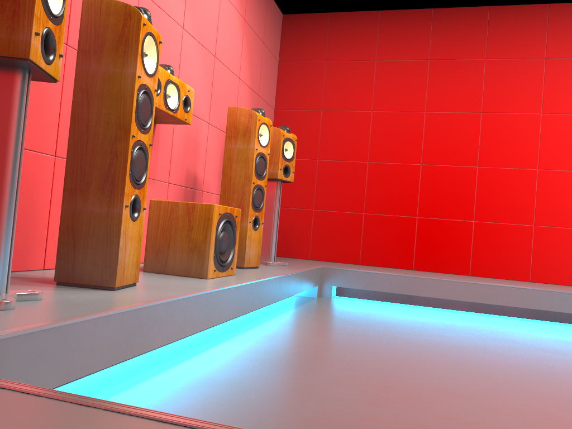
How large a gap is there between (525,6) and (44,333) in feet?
15.9

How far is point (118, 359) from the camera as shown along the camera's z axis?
4.56 ft

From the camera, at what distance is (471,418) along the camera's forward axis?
1.48 meters

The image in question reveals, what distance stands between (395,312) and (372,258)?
48.7 inches

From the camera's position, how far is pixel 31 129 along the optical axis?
2039 millimetres

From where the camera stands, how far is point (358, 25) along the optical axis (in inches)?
193

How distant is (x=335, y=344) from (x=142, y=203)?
1098 millimetres

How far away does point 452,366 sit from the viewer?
210 centimetres

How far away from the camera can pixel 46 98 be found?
211 centimetres

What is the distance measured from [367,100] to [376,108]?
13 cm

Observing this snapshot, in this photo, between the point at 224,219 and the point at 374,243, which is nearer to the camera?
the point at 224,219

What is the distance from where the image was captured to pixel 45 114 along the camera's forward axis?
2.11 meters

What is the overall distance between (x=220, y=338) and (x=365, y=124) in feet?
10.3

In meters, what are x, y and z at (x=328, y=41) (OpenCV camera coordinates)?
(0.42, -1.75, 4.99)

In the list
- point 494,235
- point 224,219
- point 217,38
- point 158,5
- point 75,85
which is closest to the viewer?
point 75,85

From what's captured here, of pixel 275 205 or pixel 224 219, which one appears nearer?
pixel 224 219

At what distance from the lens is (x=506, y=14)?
14.9 ft

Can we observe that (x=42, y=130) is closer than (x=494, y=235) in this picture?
Yes

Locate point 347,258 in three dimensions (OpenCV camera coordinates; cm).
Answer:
(59, 43, 481)

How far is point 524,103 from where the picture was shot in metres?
4.45

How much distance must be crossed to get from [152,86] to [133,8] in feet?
0.92

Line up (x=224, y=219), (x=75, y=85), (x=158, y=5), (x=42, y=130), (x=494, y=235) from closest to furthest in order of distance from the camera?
(x=75, y=85) → (x=42, y=130) → (x=224, y=219) → (x=158, y=5) → (x=494, y=235)

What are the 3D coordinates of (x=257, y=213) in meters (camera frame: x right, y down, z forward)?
(-0.19, -0.01, 3.22)
